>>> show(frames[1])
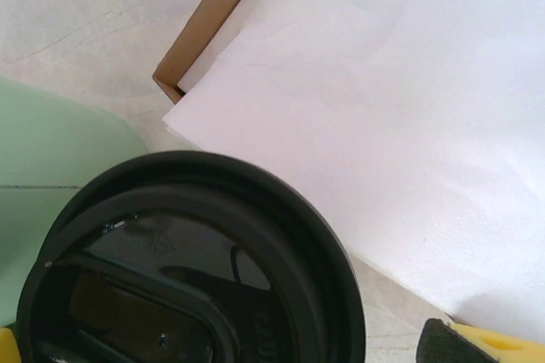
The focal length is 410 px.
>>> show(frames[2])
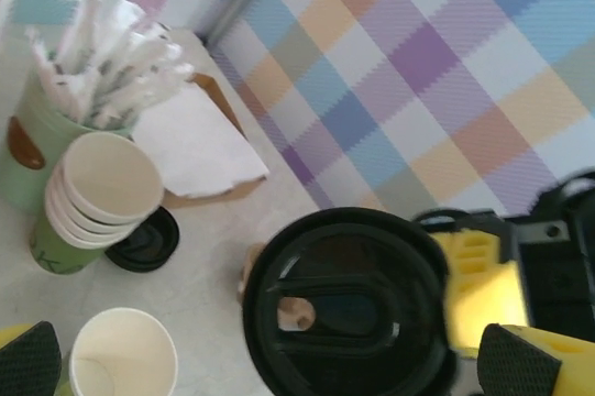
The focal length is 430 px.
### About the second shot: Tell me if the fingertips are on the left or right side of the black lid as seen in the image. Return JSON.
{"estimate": "right"}

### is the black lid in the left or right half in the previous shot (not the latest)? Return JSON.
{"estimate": "left"}

